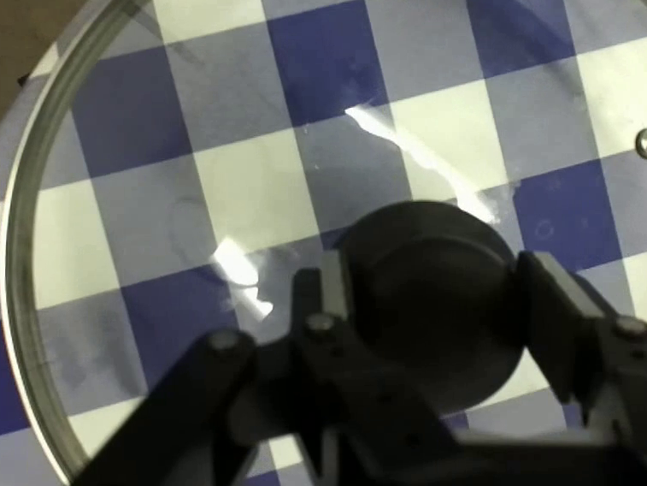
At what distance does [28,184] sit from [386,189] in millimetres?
131

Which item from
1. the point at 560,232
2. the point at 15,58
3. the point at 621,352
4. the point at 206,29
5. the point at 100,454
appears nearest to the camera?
the point at 100,454

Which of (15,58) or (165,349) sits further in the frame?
(15,58)

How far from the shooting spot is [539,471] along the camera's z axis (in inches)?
3.64

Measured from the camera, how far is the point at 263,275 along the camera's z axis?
250 mm

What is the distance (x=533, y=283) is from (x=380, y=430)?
8.1 cm

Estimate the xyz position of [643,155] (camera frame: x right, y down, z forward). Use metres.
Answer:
(0.134, -0.037, 0.263)

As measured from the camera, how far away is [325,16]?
24.4 cm

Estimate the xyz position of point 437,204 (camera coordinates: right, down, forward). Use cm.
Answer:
(3.1, -1.1, 17.0)

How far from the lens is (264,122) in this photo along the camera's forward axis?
9.63 inches

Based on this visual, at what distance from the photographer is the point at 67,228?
241mm

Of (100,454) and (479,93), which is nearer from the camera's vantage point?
(100,454)

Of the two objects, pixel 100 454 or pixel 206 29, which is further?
pixel 206 29

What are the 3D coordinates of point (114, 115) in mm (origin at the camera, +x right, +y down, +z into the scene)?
(-81, -49, 239)

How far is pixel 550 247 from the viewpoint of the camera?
26.1 centimetres

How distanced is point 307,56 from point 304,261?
3.19 inches

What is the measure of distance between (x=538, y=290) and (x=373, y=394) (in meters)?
0.072

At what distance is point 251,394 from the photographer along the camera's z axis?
113mm

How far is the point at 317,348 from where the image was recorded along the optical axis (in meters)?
0.118

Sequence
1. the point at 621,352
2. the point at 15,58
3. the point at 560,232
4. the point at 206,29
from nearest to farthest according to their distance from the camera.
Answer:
1. the point at 621,352
2. the point at 206,29
3. the point at 560,232
4. the point at 15,58

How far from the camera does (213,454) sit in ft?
0.326

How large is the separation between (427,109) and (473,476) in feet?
0.628

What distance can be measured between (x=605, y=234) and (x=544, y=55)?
0.258ft
